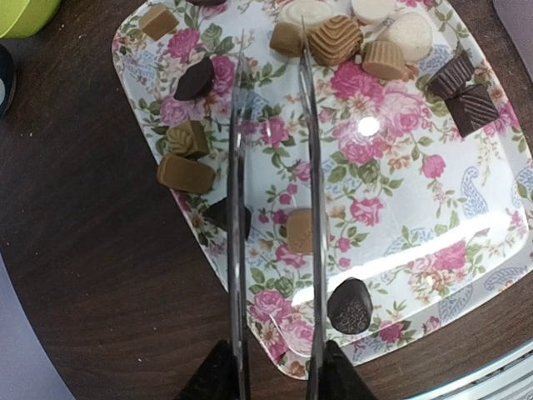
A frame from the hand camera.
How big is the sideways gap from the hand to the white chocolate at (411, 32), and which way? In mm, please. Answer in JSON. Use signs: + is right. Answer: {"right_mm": 77}
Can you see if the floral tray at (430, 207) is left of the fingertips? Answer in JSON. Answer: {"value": false}
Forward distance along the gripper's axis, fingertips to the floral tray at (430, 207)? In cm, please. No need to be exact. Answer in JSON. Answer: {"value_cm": 8}
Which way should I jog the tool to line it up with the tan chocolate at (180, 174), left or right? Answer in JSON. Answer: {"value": "left"}
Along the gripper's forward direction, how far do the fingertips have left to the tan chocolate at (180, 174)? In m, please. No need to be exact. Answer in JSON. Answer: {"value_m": 0.09}
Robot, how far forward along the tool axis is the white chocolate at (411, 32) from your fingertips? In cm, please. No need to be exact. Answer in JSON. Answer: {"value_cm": 9}
